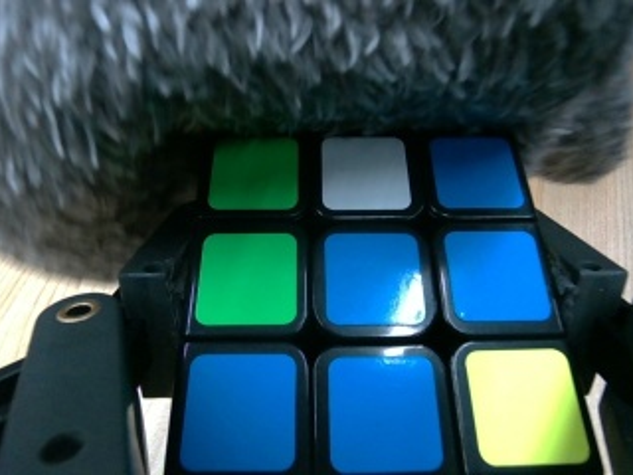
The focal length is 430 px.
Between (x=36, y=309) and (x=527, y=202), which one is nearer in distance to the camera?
(x=527, y=202)

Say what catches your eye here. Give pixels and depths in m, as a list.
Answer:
- puzzle cube (366, 297): 0.075 m

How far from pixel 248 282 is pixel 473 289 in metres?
0.040

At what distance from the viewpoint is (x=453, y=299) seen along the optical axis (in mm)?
74

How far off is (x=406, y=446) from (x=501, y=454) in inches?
0.55

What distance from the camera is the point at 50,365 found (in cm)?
5.9

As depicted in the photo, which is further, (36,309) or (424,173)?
(36,309)

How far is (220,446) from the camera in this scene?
0.065 metres

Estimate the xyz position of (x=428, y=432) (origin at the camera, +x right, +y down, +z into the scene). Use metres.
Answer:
(0.017, 0.030, 0.065)

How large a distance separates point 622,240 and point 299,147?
170 millimetres

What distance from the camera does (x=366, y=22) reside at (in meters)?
0.075

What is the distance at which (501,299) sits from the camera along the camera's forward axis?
0.073 meters

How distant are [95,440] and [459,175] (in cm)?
7.3

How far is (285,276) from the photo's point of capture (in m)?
0.077

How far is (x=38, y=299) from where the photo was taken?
0.657ft

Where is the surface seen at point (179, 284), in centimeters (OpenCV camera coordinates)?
(-2.4, 0.8, 7.6)

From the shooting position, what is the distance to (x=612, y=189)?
0.201 metres
